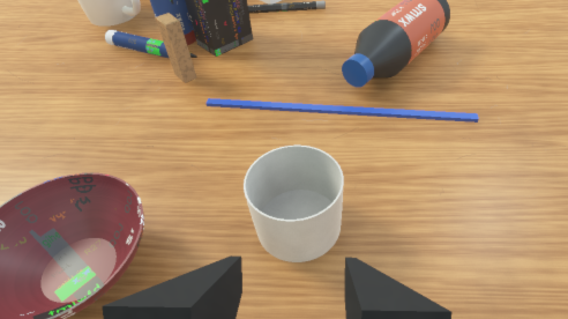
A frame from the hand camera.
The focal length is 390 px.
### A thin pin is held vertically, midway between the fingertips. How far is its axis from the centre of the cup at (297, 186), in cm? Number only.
10

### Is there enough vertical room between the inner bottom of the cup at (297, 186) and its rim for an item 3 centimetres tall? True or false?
true

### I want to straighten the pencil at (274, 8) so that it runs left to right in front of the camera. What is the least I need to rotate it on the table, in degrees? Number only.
0

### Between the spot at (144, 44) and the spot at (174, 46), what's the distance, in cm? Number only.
9

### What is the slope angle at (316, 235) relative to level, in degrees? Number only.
89

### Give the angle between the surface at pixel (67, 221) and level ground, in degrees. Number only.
44

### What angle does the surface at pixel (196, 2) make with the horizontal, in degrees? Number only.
89

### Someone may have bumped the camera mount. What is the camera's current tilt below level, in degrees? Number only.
46

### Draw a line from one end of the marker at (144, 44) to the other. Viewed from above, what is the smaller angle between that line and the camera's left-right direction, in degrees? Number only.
27

